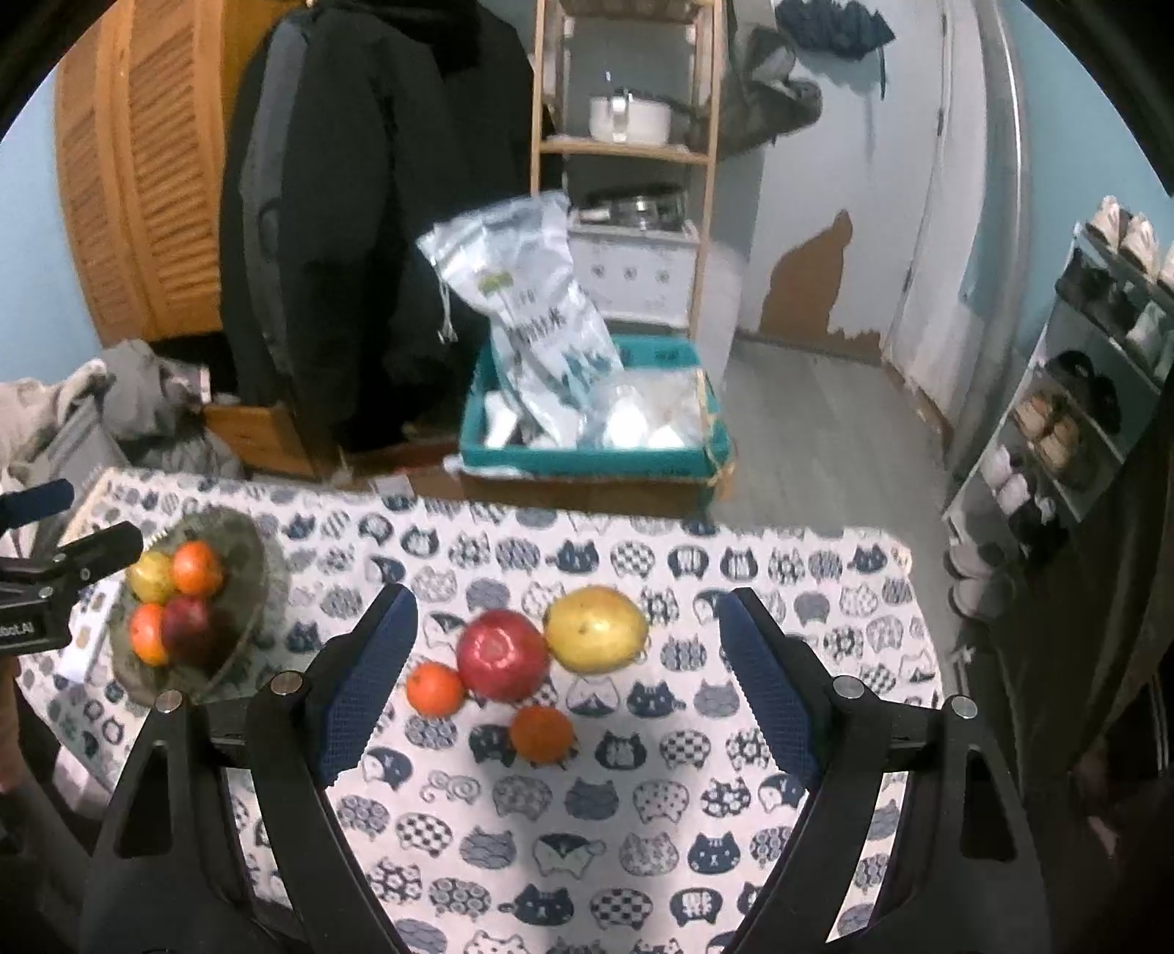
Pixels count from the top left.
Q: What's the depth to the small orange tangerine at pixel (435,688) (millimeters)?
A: 296 millimeters.
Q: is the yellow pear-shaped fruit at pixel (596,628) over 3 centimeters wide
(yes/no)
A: Yes.
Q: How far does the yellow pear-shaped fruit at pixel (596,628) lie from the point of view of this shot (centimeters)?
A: 32 centimeters.
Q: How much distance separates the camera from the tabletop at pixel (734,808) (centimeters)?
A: 26 centimeters.
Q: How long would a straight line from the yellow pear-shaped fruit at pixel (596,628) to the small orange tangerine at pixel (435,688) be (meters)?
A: 0.13 meters.
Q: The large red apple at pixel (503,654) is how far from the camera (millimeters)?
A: 305 millimeters.
